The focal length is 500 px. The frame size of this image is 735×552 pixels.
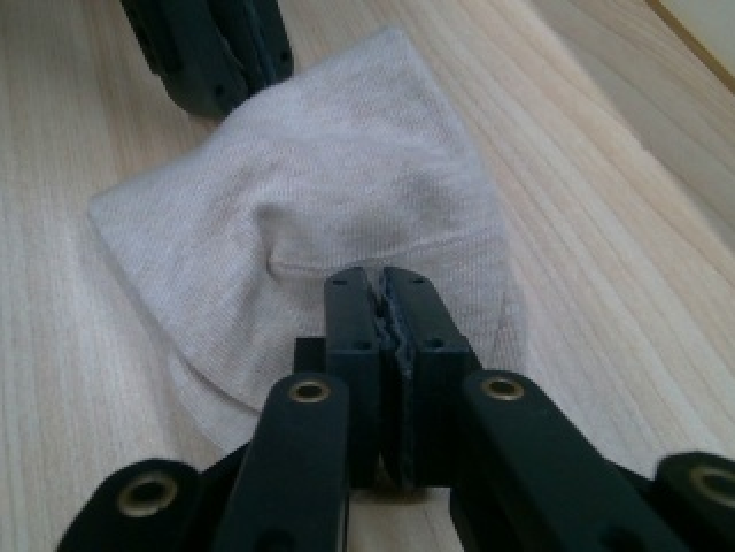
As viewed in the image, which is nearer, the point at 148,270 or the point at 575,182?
the point at 148,270

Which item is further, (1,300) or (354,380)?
(1,300)

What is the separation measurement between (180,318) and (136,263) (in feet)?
0.05

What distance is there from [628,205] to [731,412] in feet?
0.19

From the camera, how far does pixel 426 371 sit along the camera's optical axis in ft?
0.23

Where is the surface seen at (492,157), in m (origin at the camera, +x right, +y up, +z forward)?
(0.036, 0.035, 0.150)

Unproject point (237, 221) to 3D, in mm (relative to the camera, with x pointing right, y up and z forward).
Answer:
(-27, 11, 101)

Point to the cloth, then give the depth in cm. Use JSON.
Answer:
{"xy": [304, 196], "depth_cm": 10.3}

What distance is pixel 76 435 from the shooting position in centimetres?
10.4

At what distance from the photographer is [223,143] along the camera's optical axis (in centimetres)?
10.5

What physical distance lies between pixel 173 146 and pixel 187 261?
5.6 centimetres

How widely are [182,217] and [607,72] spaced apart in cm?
14.8

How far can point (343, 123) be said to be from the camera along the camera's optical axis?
0.371 ft

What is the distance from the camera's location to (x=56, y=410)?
10.5 centimetres

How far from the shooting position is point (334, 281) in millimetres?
91

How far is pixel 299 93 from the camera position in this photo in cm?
11.6

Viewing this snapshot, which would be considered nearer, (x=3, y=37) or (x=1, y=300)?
(x=1, y=300)

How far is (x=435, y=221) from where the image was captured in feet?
0.34
